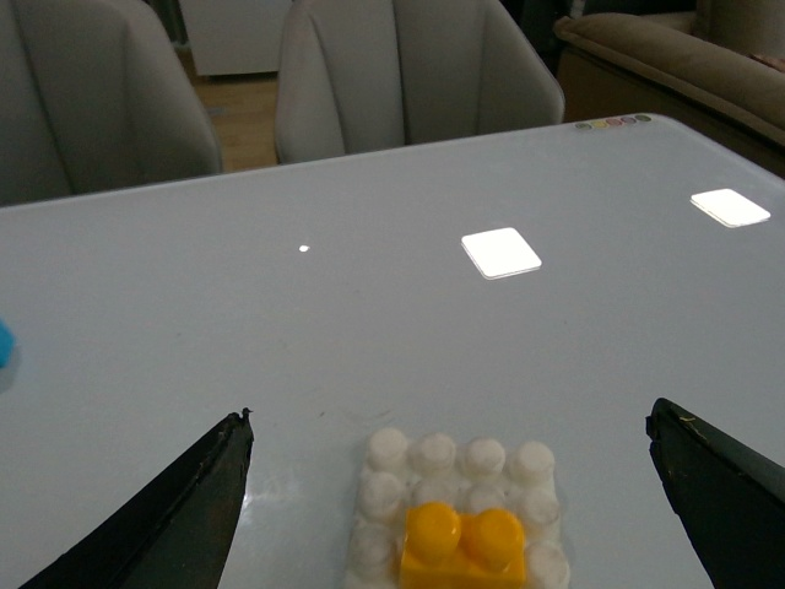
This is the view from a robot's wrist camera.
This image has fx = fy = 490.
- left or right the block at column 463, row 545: right
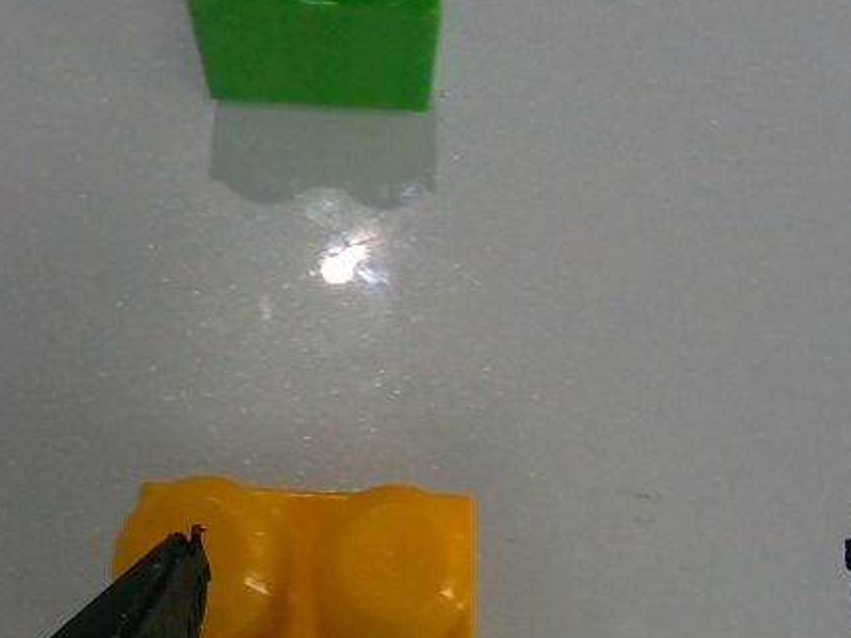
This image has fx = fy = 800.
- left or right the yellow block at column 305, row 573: left
